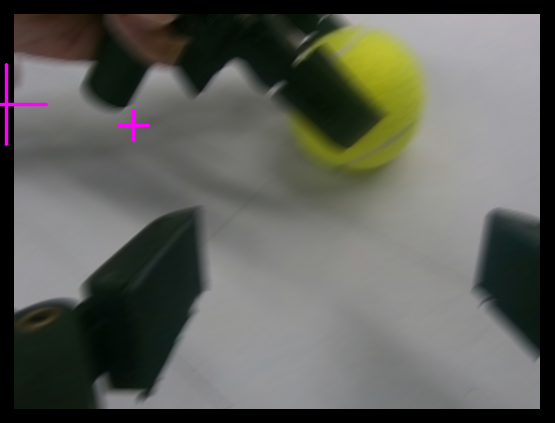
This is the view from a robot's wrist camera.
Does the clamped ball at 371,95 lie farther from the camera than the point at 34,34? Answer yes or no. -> no
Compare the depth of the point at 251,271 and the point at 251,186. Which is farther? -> the point at 251,186
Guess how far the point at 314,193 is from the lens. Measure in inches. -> 7.4 inches
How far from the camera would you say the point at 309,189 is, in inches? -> 7.5 inches
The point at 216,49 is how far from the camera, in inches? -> 5.2 inches
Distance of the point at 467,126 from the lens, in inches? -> 8.2 inches
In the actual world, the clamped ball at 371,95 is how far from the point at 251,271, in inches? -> 3.7 inches
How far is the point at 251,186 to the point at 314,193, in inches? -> 1.4 inches
